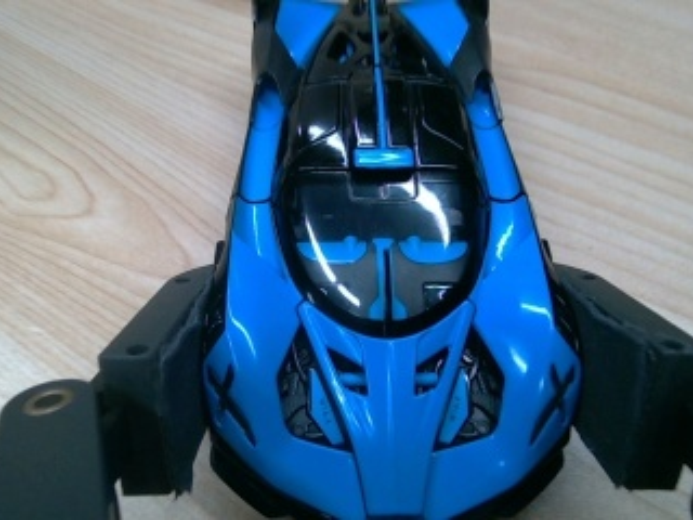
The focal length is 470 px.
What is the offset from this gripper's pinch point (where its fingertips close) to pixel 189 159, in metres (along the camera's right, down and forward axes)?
(-0.054, -0.037, 0.029)

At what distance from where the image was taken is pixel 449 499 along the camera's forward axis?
0.061m

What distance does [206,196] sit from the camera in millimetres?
134

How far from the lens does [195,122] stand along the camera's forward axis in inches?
5.88

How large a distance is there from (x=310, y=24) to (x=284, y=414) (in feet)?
0.255

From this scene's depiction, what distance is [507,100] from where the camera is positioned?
157 mm

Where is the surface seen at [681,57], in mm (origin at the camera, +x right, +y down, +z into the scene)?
(120, -73, 170)

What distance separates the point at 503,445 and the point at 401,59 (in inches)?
2.79

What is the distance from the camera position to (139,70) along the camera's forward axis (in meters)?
0.162

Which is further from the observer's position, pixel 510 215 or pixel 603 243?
pixel 603 243

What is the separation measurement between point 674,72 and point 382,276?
158 mm

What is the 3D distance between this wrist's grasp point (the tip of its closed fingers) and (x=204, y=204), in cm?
5.6

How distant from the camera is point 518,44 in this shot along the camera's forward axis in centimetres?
17.3

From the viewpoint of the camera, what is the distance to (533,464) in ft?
0.210

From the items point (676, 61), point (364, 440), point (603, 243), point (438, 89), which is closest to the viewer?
point (364, 440)

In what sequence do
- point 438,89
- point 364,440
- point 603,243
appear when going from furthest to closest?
point 603,243 > point 438,89 > point 364,440

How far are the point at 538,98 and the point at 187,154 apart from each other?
0.379 ft

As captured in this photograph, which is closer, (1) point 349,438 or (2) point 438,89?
(1) point 349,438

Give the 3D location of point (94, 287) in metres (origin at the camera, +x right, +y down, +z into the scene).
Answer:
(-0.064, 0.007, 0.118)

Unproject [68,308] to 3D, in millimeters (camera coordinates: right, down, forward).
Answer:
(-69, 12, 115)

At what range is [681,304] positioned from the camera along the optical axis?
0.119 meters

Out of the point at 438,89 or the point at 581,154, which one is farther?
the point at 581,154

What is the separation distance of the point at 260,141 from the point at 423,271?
39mm

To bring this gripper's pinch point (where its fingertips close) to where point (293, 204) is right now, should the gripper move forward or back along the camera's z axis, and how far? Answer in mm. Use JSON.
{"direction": "back", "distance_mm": 33}

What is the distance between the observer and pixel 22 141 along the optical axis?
0.471 feet

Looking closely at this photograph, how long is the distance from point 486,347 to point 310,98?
55 millimetres

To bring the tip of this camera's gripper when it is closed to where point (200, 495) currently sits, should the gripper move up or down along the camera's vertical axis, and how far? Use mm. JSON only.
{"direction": "down", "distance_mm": 36}
